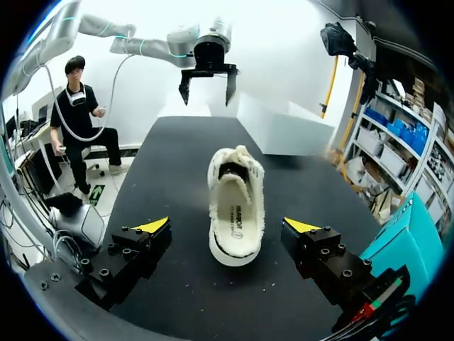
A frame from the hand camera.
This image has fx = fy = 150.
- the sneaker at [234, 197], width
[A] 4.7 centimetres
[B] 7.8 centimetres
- B
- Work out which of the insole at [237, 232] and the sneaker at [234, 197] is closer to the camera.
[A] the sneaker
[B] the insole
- B
